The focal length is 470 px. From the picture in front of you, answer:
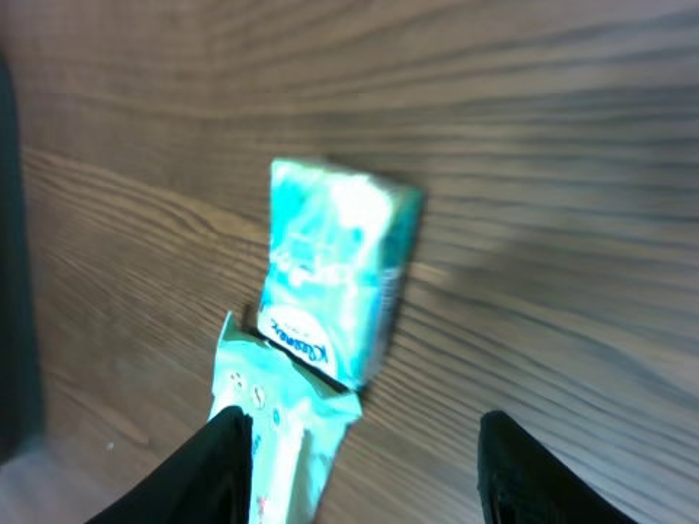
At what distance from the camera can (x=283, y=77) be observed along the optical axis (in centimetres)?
19.9

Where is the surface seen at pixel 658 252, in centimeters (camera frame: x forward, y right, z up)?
(12.9, 8.9, 0.3)

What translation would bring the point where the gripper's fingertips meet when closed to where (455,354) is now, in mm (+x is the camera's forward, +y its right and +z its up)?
(76, 33, 1)

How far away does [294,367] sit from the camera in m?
0.192

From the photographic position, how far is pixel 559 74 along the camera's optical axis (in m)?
0.137

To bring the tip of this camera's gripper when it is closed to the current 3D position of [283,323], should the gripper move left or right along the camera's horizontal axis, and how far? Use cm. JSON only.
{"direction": "left", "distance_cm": 3.0}

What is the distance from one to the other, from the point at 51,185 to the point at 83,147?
0.168 feet

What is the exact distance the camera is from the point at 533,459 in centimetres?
6.9

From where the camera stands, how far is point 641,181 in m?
0.129

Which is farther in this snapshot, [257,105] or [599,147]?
[257,105]

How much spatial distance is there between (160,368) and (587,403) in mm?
233

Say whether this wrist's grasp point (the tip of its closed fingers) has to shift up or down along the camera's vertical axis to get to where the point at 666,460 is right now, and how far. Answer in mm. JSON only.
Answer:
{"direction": "down", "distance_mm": 25}

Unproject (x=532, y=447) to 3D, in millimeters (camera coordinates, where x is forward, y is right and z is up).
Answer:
(72, 29, -29)

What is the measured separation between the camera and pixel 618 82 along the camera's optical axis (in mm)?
129

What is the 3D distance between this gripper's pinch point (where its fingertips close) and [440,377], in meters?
0.087

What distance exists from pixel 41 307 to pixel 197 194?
0.209m

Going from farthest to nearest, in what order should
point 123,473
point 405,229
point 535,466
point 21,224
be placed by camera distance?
point 21,224 → point 123,473 → point 405,229 → point 535,466

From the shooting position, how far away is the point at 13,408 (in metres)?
0.380

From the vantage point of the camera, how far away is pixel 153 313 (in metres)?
0.280

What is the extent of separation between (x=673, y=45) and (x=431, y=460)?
6.29 inches

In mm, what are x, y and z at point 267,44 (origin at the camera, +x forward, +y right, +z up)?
(201, -34, 92)

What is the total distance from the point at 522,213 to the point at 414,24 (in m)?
0.075

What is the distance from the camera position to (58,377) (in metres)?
0.367

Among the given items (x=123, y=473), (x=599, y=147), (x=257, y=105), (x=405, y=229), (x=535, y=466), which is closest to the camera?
(x=535, y=466)

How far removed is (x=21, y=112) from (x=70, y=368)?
0.183 m

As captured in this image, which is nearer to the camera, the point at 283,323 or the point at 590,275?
the point at 590,275

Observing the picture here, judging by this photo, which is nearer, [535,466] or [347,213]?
[535,466]
